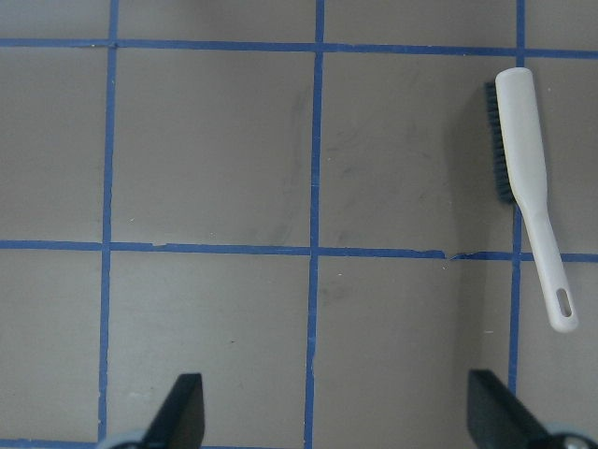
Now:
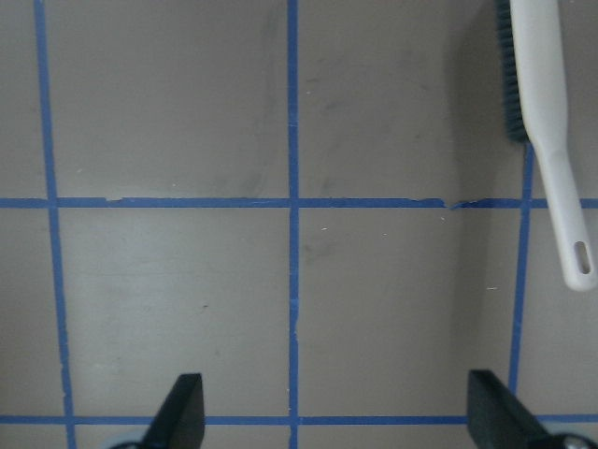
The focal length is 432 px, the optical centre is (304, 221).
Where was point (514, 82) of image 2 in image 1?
[502, 154]
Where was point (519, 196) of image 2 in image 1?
[510, 250]
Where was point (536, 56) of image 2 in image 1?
[518, 134]
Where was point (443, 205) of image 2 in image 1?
[444, 256]
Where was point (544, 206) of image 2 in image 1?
[531, 259]
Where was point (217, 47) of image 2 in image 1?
[254, 120]
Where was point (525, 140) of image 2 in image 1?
[513, 202]
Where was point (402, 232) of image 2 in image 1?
[408, 279]
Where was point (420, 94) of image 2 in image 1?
[423, 161]
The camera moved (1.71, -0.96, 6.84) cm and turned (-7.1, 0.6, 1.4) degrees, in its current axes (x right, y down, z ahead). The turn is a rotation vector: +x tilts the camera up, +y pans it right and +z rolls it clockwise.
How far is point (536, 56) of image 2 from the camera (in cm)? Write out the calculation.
Match in image 1: (518, 134)
Lens distortion: small
Without the rotation = (518, 134) rotated by (7.1, -0.6, -1.4) degrees = (517, 72)
Parallax in x = 517 - 536 = -19 px
Pixels from centre = 517 - 304 = 213 px
Depth = (focal length * move right - pixels from centre * move ahead) / parallax = (432 * 1.71 - 213 * 6.84) / (-19) = (738.72 - 1456.92) / (-19) = -718.2 / (-19) = 37.8 cm
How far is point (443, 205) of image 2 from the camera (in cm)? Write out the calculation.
Match in image 1: (444, 256)
Lens distortion: small
Without the rotation = (444, 256) rotated by (7.1, -0.6, -1.4) degrees = (439, 199)
Parallax in y = 199 - 205 = -6 px, too small to triangulate
Depth by eye: about 44.3 cm
